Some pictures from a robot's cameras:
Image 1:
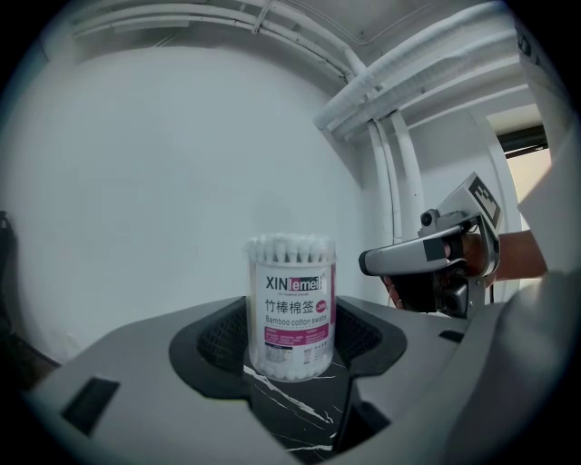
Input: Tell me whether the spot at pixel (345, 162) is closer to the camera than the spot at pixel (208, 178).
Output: no
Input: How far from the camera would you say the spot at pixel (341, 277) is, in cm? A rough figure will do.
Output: 106 centimetres
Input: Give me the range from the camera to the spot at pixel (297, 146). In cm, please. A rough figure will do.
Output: 92 centimetres
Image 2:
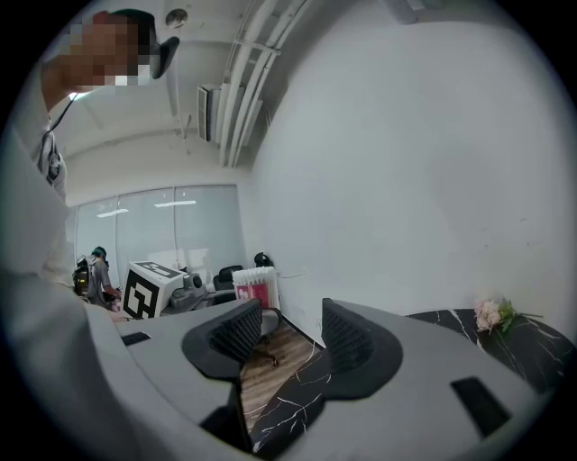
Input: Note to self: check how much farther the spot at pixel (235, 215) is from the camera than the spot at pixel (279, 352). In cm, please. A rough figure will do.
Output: 109 centimetres
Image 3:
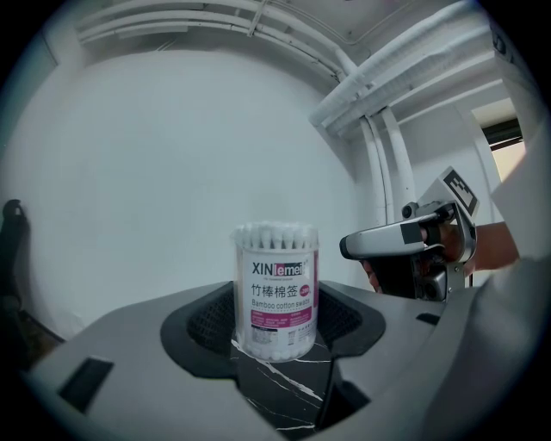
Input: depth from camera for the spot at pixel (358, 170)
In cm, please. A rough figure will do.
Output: 126 centimetres
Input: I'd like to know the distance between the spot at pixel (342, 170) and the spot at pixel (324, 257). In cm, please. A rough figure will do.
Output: 87 centimetres
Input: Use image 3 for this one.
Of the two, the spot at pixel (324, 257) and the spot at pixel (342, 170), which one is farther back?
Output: the spot at pixel (342, 170)
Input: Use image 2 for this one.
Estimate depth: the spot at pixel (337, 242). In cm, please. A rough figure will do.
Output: 88 centimetres
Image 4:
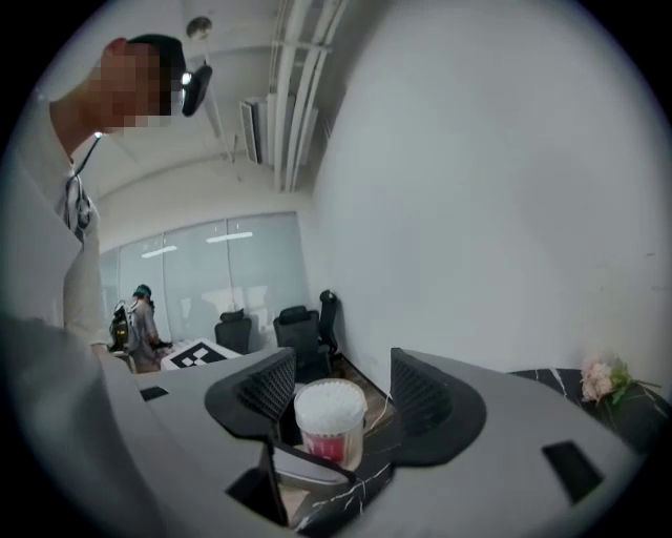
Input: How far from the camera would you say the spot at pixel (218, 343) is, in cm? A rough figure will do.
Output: 173 centimetres
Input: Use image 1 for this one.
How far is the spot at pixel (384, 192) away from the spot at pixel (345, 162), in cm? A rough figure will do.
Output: 53 centimetres
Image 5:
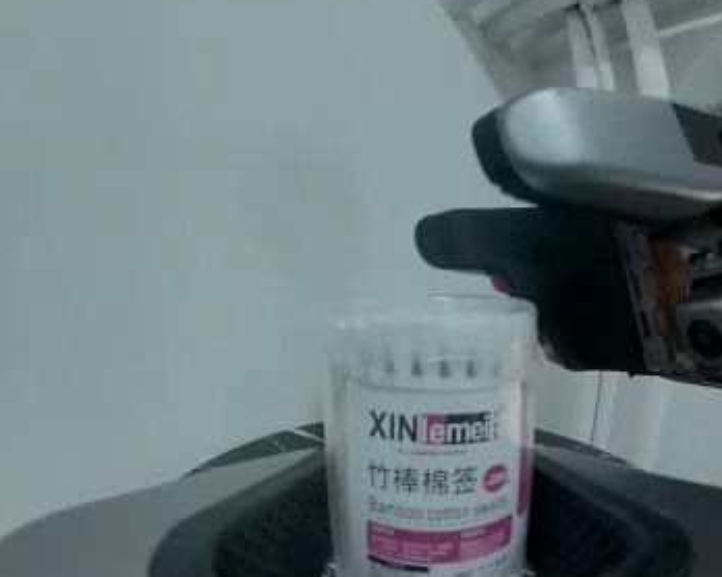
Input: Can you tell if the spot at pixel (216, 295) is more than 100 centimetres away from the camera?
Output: no
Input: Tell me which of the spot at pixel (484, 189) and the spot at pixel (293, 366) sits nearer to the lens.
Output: the spot at pixel (293, 366)
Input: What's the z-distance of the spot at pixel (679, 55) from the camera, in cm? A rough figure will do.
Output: 62 centimetres
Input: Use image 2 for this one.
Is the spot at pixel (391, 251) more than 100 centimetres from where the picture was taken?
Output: no
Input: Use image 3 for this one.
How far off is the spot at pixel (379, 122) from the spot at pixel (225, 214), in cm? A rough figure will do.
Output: 152 centimetres
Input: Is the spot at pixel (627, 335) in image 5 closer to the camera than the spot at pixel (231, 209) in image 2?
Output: yes
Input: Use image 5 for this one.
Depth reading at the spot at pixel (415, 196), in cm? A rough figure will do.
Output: 87 centimetres
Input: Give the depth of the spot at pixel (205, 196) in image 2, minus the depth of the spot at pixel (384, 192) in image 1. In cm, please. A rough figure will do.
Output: 134 centimetres
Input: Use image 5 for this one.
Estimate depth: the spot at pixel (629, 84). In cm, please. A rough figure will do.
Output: 82 centimetres
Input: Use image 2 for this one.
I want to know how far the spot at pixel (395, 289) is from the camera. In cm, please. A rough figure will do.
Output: 54 centimetres
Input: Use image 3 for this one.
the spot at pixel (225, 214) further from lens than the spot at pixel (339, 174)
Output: no
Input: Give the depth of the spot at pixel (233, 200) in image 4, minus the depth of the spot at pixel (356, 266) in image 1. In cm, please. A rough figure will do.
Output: 111 centimetres
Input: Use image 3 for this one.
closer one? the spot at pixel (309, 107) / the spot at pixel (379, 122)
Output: the spot at pixel (379, 122)
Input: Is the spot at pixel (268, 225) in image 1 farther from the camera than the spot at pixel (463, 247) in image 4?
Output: yes
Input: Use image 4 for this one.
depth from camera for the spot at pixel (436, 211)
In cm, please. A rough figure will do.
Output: 62 centimetres
